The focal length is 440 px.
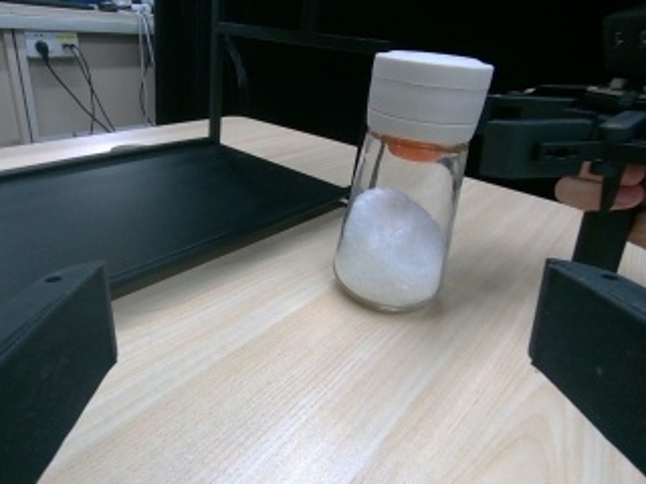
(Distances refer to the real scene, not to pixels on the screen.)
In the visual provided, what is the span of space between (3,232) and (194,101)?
1243 mm

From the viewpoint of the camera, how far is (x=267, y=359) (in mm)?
217

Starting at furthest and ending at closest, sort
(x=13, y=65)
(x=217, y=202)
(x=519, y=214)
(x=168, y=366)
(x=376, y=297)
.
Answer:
(x=13, y=65) → (x=519, y=214) → (x=217, y=202) → (x=376, y=297) → (x=168, y=366)

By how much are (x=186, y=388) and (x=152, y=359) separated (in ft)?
0.085

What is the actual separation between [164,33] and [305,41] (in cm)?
116.4

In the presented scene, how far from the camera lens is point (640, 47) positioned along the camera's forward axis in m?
0.251

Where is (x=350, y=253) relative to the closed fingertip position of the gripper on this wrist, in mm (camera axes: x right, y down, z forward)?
(15, -1, 134)

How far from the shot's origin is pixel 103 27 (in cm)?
148.0

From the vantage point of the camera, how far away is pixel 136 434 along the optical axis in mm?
171

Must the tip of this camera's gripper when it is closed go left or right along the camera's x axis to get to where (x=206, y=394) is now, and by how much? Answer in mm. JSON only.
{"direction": "left", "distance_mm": 53}

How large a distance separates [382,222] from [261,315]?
0.086 meters

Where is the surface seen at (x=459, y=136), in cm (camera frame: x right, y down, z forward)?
(6.3, -4.9, 20.9)

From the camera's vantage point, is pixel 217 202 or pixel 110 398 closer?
pixel 110 398

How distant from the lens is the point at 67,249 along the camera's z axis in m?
0.270

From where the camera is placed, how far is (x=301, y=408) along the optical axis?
191mm

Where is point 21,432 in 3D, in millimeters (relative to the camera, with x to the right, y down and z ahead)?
(-44, 28, 60)

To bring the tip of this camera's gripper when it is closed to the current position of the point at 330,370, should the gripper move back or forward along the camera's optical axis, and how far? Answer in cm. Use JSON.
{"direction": "forward", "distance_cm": 10.0}

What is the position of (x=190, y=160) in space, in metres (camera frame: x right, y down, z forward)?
(-0.136, -0.084, 0.440)

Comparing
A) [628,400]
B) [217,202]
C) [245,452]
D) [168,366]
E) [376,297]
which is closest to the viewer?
[628,400]

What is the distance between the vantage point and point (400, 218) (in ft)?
0.749

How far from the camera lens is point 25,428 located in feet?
0.200

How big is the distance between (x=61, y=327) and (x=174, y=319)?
0.560ft

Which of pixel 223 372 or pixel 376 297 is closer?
pixel 223 372

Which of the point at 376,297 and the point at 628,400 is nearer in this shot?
the point at 628,400

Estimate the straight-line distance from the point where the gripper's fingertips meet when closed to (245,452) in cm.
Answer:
10.0

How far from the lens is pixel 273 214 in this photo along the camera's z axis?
34.5 centimetres

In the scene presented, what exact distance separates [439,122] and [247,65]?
130.6 cm
